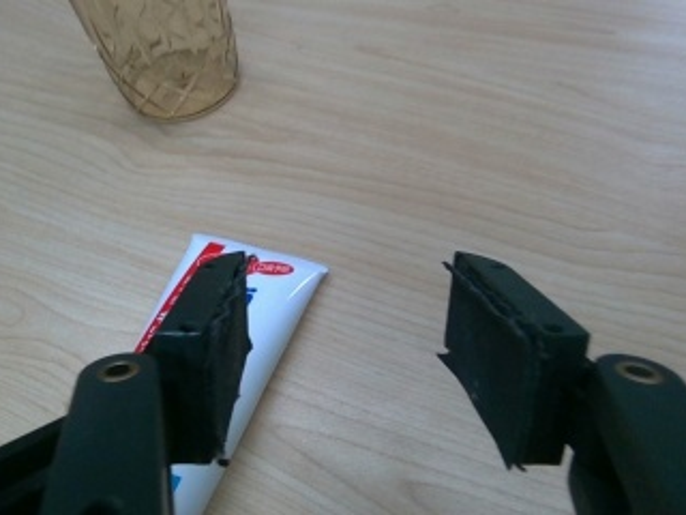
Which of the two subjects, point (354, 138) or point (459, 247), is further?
point (354, 138)

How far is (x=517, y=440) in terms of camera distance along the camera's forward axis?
7.7 cm

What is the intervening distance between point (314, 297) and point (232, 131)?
0.113m

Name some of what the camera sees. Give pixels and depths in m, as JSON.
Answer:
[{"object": "mug", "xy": [161, 52], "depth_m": 0.229}]

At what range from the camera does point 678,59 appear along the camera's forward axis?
27.6 cm

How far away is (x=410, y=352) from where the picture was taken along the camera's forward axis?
0.183m

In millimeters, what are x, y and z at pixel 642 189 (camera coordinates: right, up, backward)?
(138, 31, -224)

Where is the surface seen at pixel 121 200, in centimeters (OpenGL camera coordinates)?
(-11.2, 2.9, -22.7)

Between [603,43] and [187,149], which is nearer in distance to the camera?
[187,149]

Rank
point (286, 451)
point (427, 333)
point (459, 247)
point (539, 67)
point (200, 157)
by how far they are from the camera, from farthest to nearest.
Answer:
point (539, 67)
point (200, 157)
point (459, 247)
point (427, 333)
point (286, 451)

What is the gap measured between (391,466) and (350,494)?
0.65 inches

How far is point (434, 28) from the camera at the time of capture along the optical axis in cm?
29.9

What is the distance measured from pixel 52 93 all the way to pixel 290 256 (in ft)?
0.659

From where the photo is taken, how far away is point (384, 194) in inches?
8.90

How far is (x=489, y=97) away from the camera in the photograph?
0.262 meters

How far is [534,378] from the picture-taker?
0.073m

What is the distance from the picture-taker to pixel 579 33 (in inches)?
11.51

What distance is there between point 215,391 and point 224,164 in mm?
185
